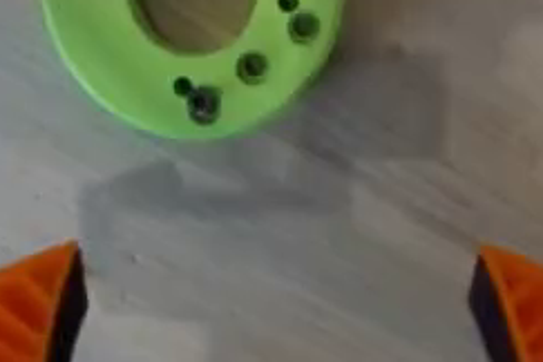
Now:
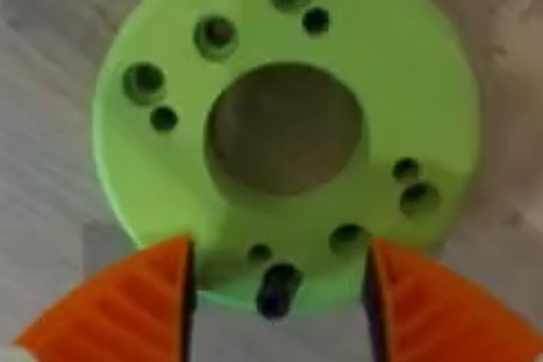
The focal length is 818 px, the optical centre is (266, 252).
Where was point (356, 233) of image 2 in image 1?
[260, 62]
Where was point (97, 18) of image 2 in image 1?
out of view
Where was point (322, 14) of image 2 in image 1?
out of view
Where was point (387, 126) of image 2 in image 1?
out of view
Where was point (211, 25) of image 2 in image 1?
out of view
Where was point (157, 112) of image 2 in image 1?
out of view
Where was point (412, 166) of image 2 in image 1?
out of view
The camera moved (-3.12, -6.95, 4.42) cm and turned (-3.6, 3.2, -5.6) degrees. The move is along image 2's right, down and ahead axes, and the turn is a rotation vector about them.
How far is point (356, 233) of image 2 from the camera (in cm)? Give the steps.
In image 1: (260, 62)
Lens distortion: small
With the camera's turn undone = (260, 62) rotated by (3.6, -3.2, 5.6) degrees = (235, 5)
Disparity in y = 5 - 233 = -228 px
Pixels from centre = 5 - 252 = -247 px
Depth = (focal length * move down - pixels from centre * move ahead) / disparity = (818 * (-6.95) - (-247) * 4.42) / (-228) = (-5685.1 - (-1091.74)) / (-228) = -4593.36 / (-228) = 20.1 cm
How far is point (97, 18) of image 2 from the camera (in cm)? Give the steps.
In image 1: out of view, so can't triangulate
Depth by eye ~ 19.4 cm
